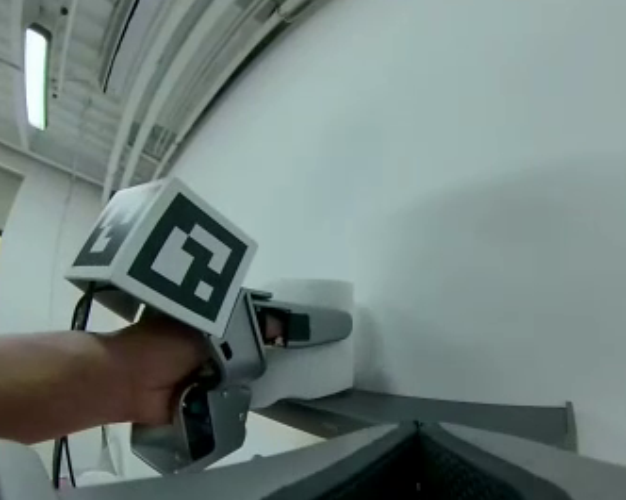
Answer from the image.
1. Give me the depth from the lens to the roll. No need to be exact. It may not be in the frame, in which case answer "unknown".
0.25 metres
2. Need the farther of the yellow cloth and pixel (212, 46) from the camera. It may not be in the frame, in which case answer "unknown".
unknown
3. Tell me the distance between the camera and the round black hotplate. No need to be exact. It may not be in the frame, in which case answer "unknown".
unknown
